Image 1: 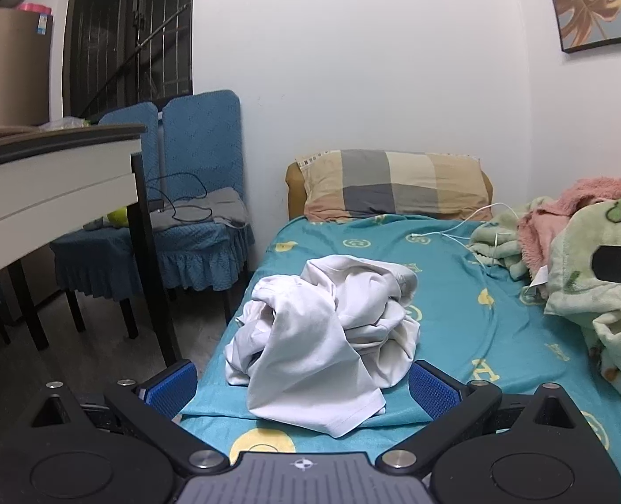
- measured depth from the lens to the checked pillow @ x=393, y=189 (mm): 1103
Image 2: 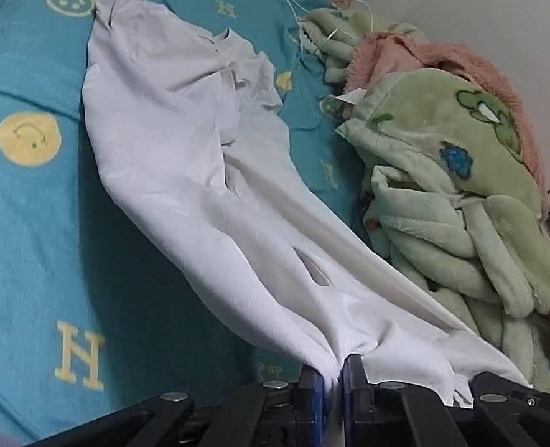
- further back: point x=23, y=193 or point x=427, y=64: point x=427, y=64
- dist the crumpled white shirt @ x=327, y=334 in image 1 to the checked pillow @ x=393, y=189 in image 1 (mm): 902
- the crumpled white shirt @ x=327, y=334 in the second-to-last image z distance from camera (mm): 295
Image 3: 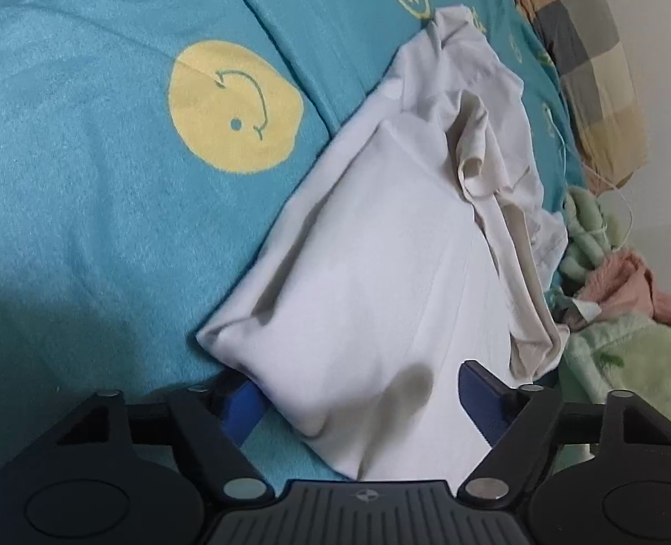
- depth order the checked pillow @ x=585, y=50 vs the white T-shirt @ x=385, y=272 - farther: checked pillow
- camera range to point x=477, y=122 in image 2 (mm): 701
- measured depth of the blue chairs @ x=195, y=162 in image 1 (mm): 1347
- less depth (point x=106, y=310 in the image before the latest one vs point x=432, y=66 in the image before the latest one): point x=106, y=310 in the image before the latest one
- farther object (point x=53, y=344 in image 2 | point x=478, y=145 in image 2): point x=478, y=145 in image 2
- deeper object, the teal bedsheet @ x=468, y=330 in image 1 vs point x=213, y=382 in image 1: teal bedsheet @ x=468, y=330 in image 1
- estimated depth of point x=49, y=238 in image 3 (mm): 107
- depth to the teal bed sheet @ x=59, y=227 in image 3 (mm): 110
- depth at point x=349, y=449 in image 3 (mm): 161
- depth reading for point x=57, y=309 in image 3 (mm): 107
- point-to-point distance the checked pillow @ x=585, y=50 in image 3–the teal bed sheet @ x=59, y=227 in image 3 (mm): 1079
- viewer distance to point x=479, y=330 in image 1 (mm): 467
